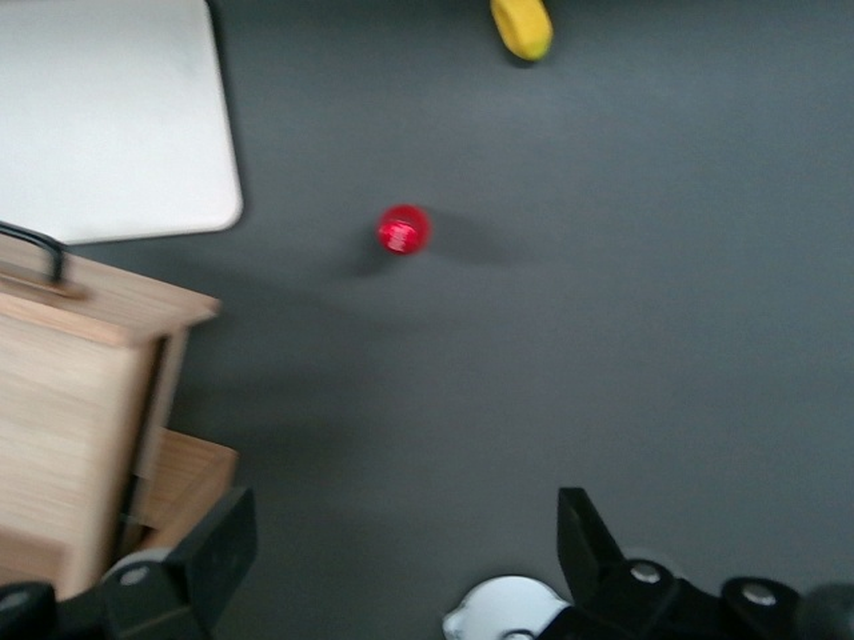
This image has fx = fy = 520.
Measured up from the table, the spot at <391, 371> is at 0.000 metres.
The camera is 0.638 metres above the table.
